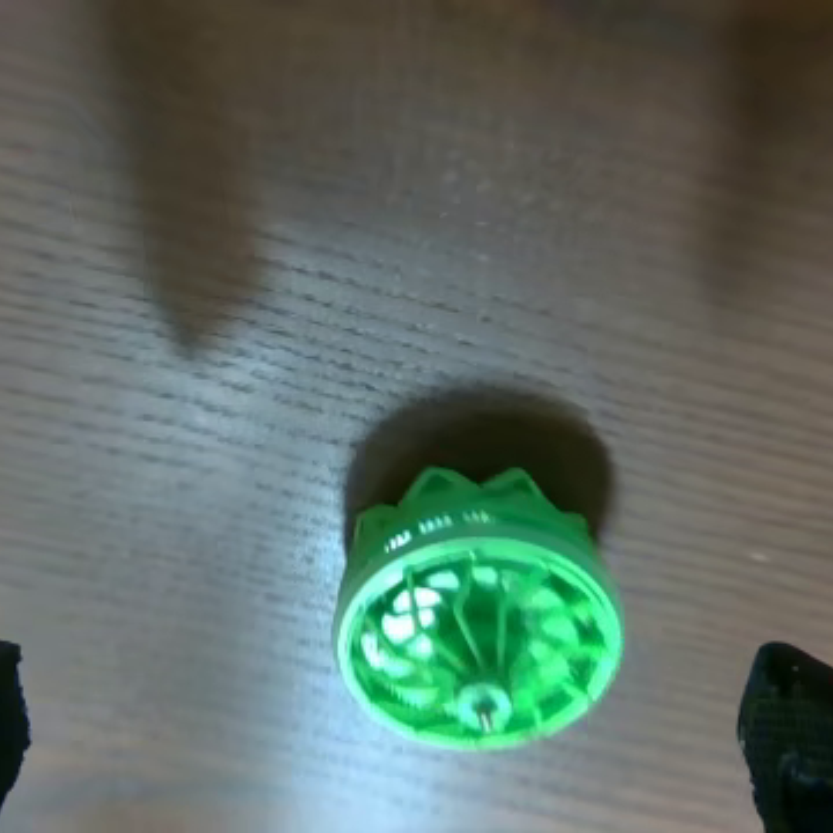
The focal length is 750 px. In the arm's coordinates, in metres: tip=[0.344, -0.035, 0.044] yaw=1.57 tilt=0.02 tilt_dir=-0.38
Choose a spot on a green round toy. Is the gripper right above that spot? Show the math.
Green round toy: at (475, 612)
Going straight down, the gripper lands at: (368, 462)
Gap right in the picture: about 0.019 m
Gap up in the picture: about -0.013 m
Picture right, in the arm's axes = (cos(yaw), sin(yaw)) = (cos(1.57), sin(1.57)) = (0.001, 1.000)
Picture up, in the arm's axes = (-sin(yaw), cos(yaw)) = (-1.000, 0.001)
Move = gap right * picture right + gap up * picture up = 0.019 * (0.001, 1.000) + (-0.013) * (-1.000, 0.001) = (0.013, 0.019) m
Goal = tip + move = (0.344, -0.035) + (0.013, 0.019) = (0.357, -0.016) m
Distance to move = sqrt(0.013^2 + 0.019^2) = 0.023 m
Lined up (within 0.02 m)? 0.023 >= 0.02, so no
